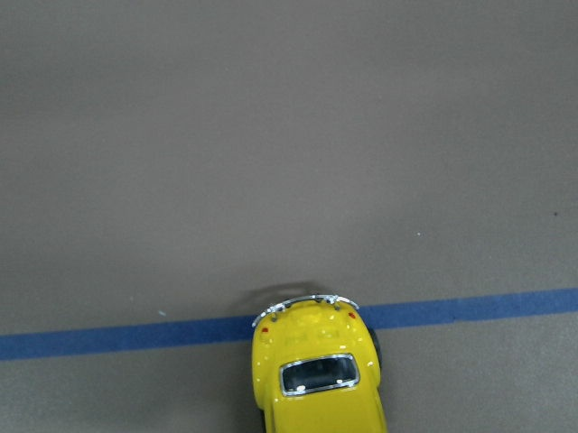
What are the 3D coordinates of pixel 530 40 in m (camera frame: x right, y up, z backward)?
(0.117, 0.085, -0.200)

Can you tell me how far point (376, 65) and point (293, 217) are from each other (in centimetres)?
8.3

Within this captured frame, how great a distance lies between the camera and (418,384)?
17.5cm

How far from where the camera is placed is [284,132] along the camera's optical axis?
0.627 ft

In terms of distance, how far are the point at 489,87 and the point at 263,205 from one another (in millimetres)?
121

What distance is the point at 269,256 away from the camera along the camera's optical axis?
0.182 m

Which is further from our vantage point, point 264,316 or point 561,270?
point 561,270

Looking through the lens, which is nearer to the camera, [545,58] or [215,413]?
[215,413]

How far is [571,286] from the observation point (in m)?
0.183

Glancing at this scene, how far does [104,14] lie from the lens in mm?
196

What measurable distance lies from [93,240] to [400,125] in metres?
0.147

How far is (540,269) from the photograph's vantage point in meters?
0.184

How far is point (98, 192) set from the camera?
185mm

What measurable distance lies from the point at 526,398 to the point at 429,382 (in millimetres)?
42

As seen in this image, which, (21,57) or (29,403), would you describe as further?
(21,57)

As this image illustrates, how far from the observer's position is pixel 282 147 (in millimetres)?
190

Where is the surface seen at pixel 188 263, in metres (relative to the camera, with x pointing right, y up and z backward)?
(-0.044, -0.021, -0.180)

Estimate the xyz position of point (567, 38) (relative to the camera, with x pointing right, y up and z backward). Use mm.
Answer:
(135, 86, -201)

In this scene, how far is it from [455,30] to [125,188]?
0.563 ft

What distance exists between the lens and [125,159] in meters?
0.187

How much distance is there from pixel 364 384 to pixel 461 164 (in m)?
0.112
